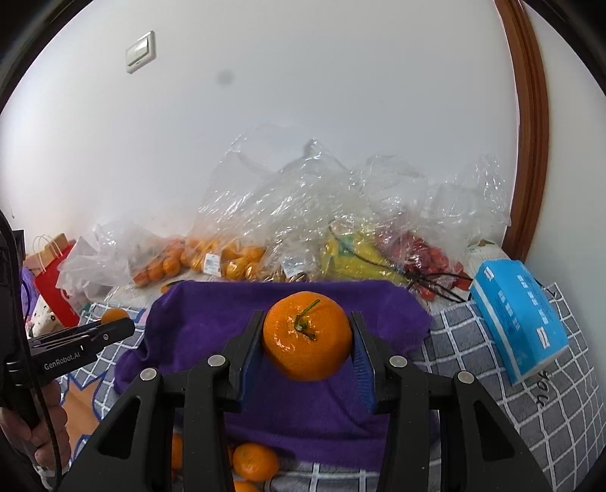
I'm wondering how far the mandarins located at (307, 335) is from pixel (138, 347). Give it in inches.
11.3 in
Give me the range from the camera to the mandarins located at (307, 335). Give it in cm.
9.1 cm
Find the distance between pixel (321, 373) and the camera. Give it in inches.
3.5 in
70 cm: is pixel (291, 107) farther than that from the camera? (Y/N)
N
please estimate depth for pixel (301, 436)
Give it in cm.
17.5 cm
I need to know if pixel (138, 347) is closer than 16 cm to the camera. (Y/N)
N
